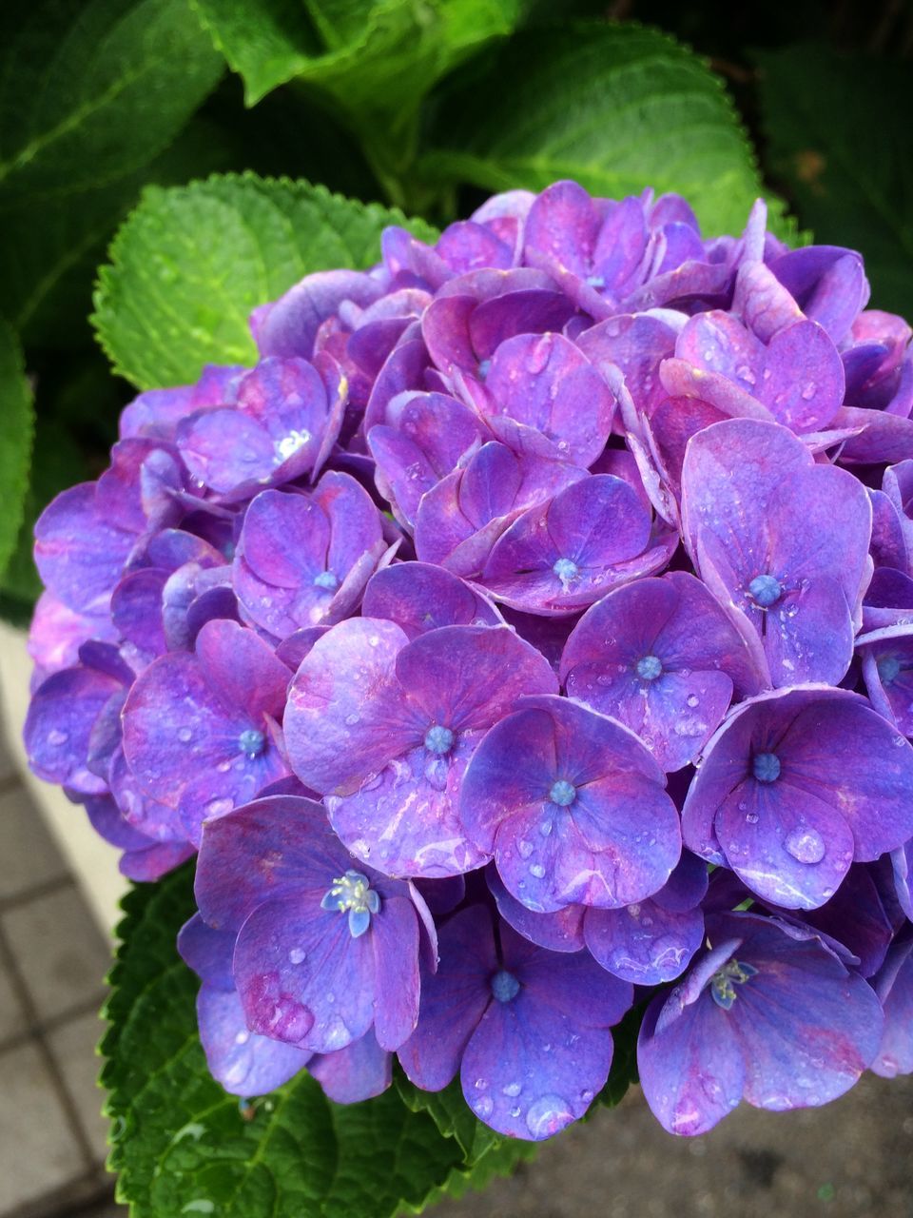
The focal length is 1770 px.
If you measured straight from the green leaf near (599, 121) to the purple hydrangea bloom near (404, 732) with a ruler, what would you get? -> 9.7 in
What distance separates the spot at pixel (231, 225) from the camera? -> 16.7 in
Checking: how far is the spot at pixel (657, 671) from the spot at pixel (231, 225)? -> 7.6 in
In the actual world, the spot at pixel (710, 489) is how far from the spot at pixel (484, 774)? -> 2.3 in
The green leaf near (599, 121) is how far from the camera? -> 18.9 in
